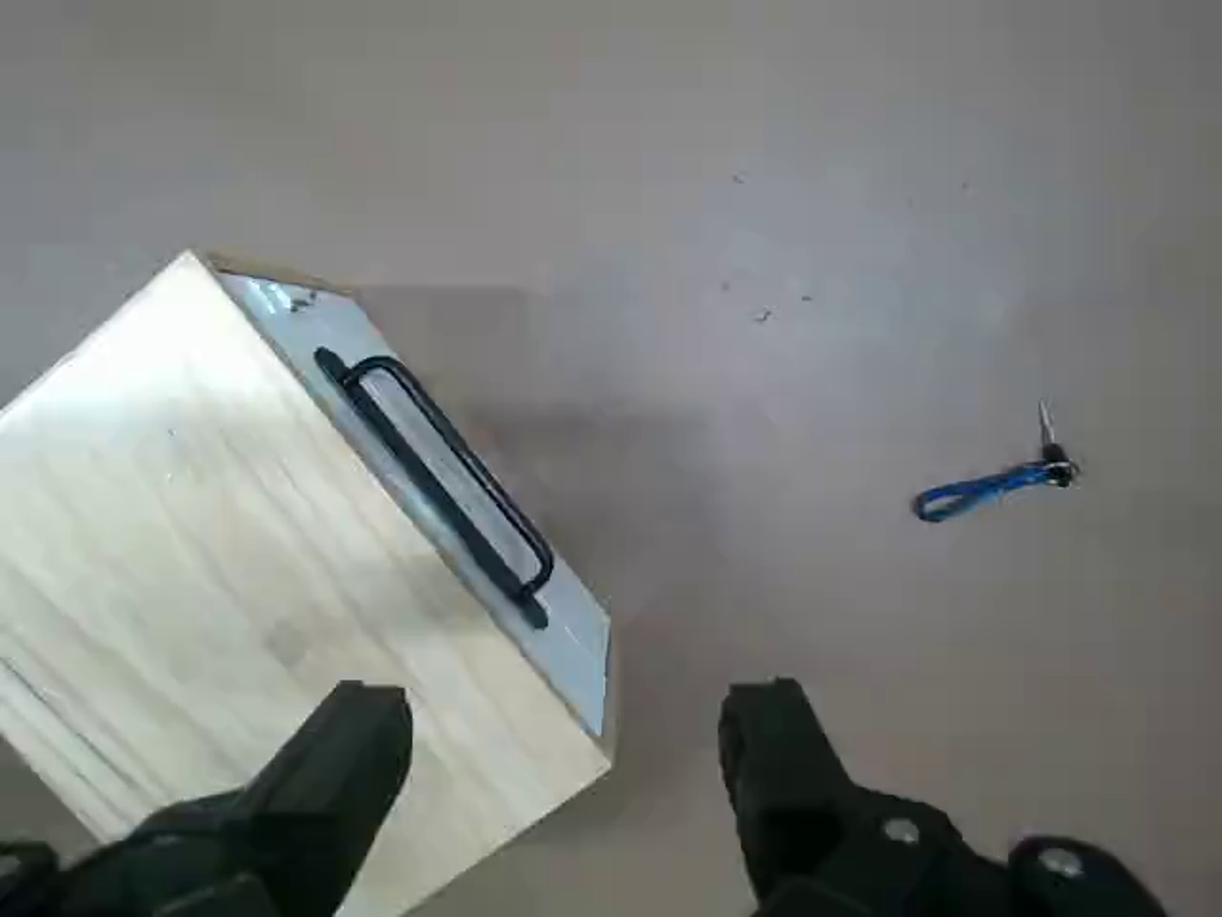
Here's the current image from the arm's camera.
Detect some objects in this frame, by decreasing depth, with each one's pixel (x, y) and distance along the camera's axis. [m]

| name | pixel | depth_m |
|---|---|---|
| key with blue lanyard | [1054, 469] | 0.569 |
| wooden box | [231, 503] | 0.383 |

